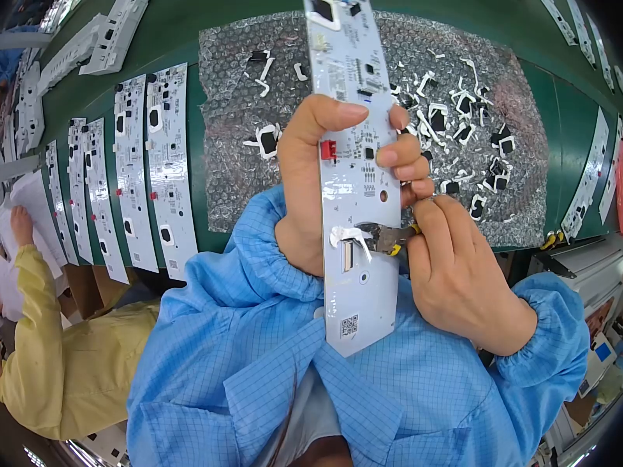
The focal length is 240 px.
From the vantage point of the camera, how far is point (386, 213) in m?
0.168

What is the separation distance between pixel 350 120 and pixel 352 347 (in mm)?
157

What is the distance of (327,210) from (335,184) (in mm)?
17

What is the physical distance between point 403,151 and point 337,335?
0.446 feet

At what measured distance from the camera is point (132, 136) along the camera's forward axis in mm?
267

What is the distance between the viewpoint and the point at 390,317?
0.188 metres

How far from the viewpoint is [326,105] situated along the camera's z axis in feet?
0.364

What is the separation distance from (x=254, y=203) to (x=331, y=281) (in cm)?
8.1

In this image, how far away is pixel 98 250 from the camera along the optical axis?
359mm

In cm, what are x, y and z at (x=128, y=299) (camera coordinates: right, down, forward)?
(-75.8, 27.7, 75.3)

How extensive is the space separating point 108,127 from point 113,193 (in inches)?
4.70

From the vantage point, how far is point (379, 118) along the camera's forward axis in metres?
0.155

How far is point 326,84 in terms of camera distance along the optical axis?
0.129m

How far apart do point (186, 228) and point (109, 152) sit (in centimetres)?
20.6

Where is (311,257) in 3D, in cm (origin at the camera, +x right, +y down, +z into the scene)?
(0.0, 1.5, 15.7)

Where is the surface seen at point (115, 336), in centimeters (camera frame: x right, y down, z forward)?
(-55.9, 30.0, 46.4)

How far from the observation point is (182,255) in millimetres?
336

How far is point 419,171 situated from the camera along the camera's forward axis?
0.158 metres
